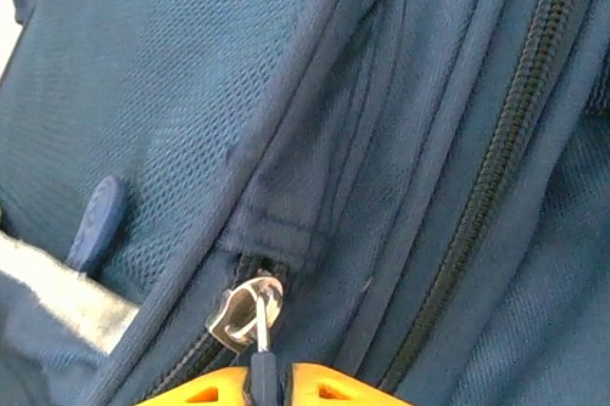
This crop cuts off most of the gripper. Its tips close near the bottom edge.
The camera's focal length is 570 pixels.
tip-to-metal zipper slider at pixel 233,326 offset	0.7 cm left; 0.8 cm up; 0.7 cm forward.
